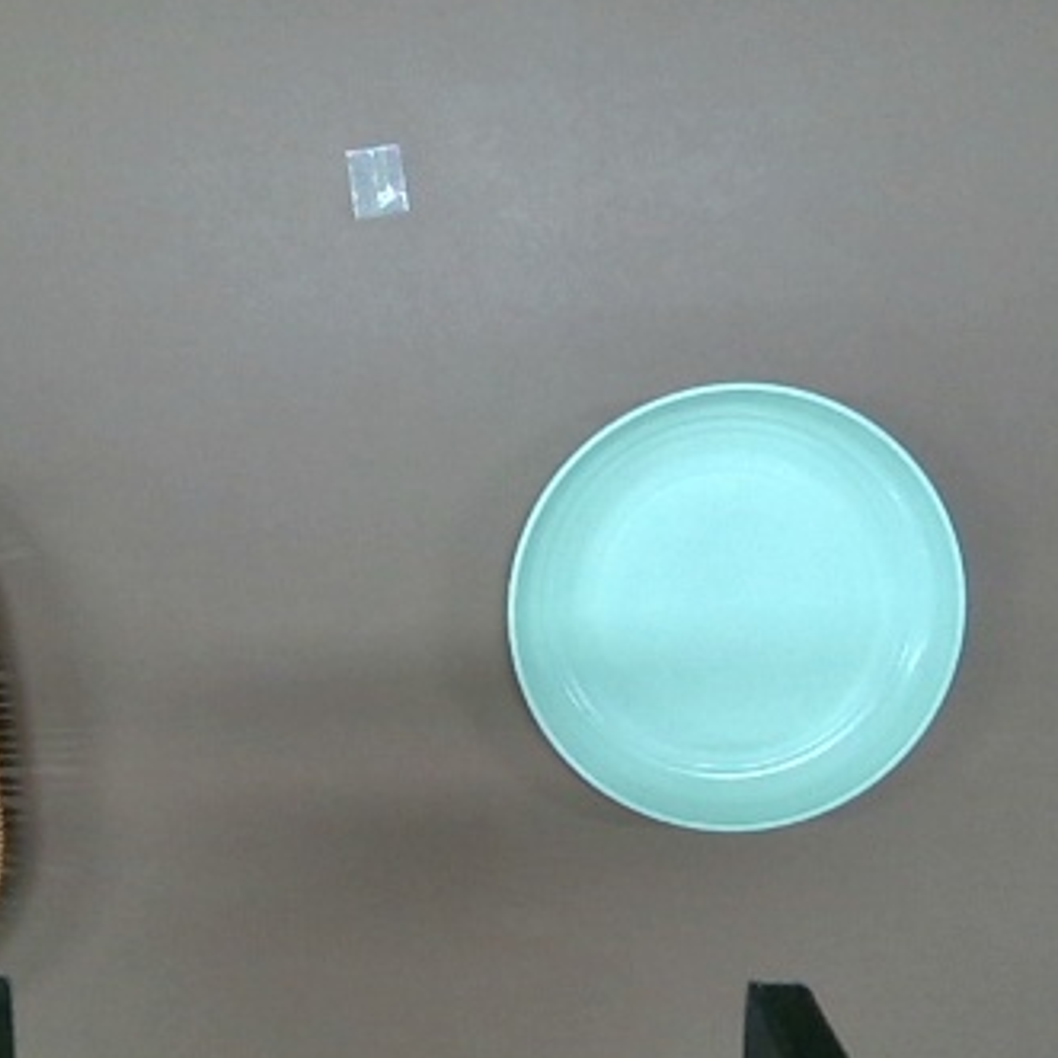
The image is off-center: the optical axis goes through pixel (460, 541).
pos of the small pale scrap relative to cam, x right, y down, z forward, in mm
Answer:
(-37, -164, 543)
